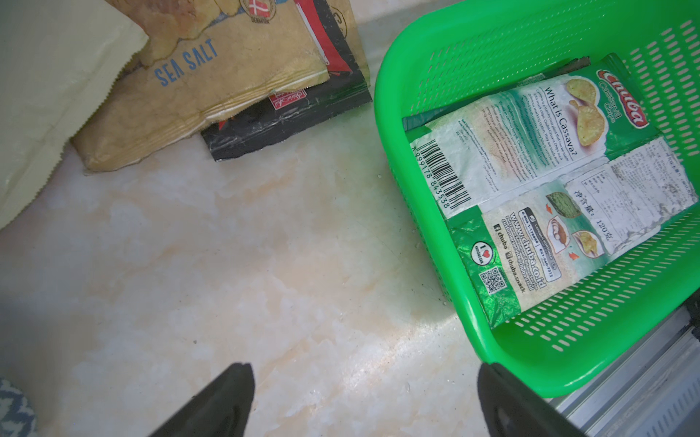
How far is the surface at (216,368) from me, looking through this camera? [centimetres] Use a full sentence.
Measured from the camera, the surface at (216,368) is 20.8 cm away.
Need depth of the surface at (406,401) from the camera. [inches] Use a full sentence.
The distance between the lens and the surface at (406,401) is 9.5 in.
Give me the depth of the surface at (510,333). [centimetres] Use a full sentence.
The surface at (510,333) appears at a camera distance of 21.2 cm.
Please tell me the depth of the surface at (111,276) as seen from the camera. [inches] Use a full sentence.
The distance between the lens and the surface at (111,276) is 7.7 in.
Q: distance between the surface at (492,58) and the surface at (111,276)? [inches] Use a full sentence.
Taking depth into account, the surface at (492,58) and the surface at (111,276) are 14.2 in apart.
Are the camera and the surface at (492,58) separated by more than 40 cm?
no
